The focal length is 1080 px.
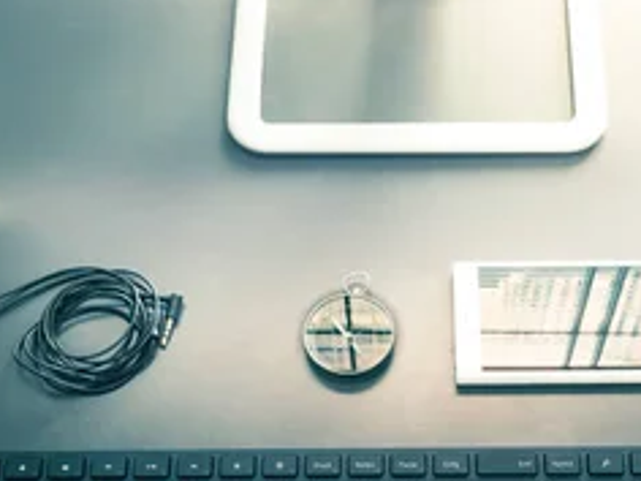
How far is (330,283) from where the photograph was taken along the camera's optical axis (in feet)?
2.47

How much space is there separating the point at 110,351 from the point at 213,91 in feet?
0.73

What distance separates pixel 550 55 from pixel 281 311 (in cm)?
29

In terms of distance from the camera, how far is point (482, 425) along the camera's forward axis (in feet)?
2.28

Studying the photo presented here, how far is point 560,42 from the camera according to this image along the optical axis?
83cm

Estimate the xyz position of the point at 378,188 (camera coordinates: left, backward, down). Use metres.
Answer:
(-0.04, -0.78, -0.04)

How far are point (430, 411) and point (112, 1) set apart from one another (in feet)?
1.38

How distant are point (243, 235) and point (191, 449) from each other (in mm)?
164

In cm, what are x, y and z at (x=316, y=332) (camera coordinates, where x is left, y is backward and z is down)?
(0, -73, 6)

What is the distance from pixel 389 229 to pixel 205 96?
0.59 feet

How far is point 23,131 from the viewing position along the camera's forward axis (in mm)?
831

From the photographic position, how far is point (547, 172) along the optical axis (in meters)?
0.78

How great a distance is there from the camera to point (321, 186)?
79 centimetres

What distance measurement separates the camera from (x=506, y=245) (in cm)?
75

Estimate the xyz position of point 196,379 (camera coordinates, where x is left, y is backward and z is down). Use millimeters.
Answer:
(82, -727, 93)

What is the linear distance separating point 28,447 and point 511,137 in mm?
397

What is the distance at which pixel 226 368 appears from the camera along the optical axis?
73 centimetres

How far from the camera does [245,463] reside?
680mm
